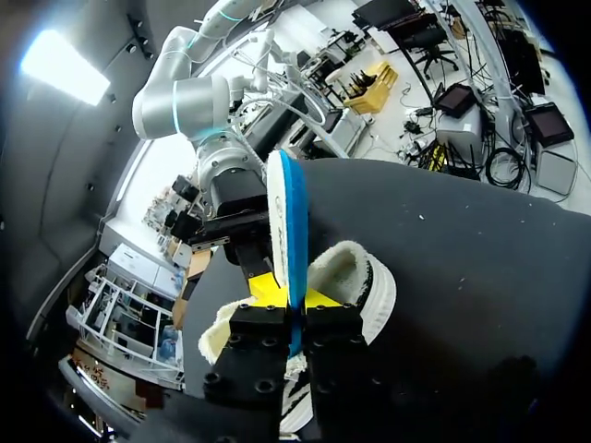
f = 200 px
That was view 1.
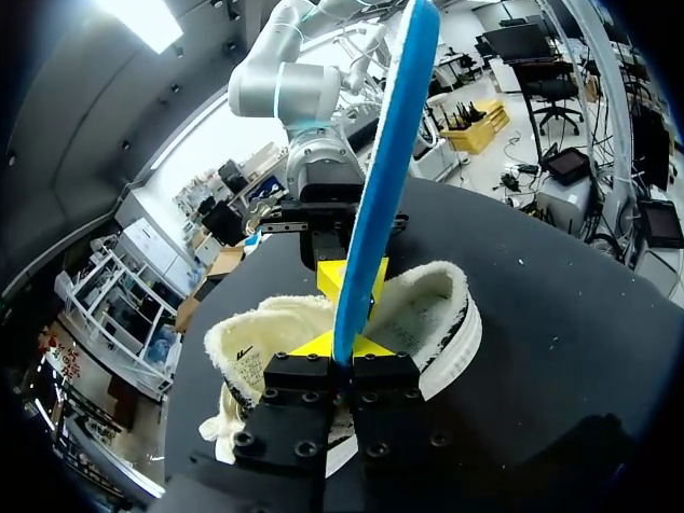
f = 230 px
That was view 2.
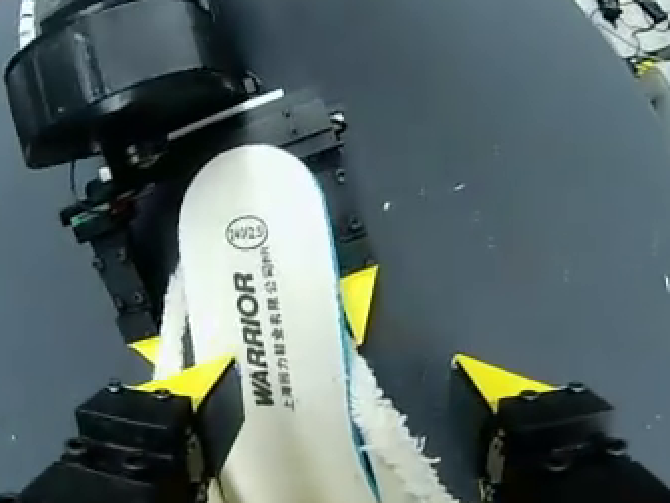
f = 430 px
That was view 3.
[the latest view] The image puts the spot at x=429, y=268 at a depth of 0.20 m.
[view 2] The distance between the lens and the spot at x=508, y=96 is 2.14 m.
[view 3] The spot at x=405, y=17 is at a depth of 0.24 m.
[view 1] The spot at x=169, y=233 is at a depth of 3.91 m.
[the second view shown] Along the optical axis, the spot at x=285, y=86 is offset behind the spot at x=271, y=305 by 0.09 m.
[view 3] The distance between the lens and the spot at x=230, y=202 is 0.15 m.
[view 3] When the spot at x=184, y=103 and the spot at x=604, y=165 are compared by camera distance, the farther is the spot at x=604, y=165.
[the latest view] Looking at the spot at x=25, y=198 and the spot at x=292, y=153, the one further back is the spot at x=25, y=198.
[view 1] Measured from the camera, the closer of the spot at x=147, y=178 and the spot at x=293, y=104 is the spot at x=293, y=104.
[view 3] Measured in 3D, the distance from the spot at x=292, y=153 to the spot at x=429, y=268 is 0.09 m.
